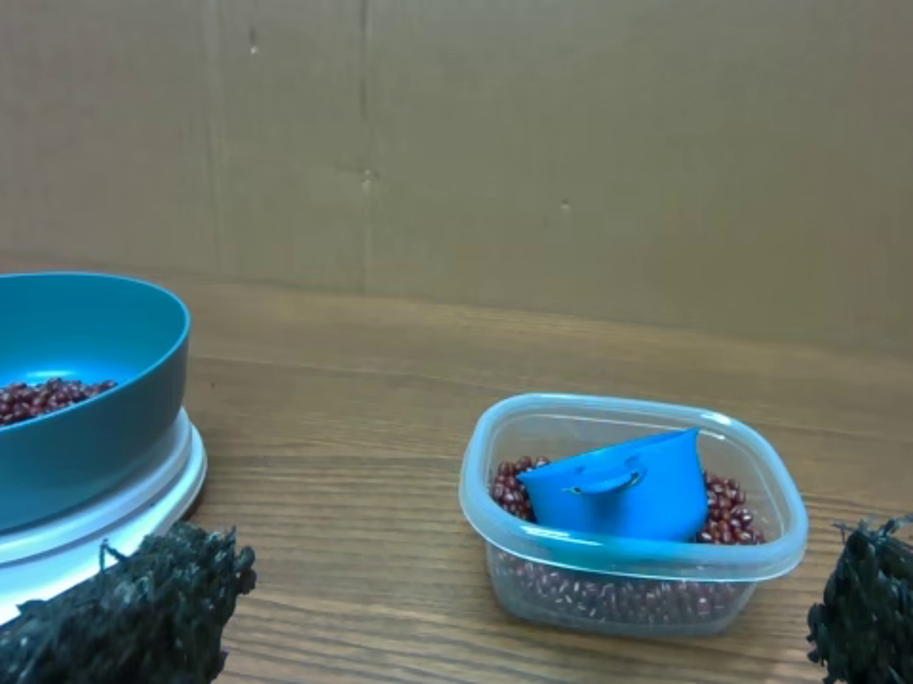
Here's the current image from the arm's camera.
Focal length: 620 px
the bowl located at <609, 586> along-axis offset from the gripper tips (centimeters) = 12.8
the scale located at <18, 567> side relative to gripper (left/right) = left
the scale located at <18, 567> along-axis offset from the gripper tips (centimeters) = 12.7
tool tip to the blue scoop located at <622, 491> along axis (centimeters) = 13.9
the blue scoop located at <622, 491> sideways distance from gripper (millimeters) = 35 right
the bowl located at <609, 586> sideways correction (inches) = 1.2 right
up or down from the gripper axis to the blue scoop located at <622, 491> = down
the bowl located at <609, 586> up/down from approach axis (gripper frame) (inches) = 5.5 down
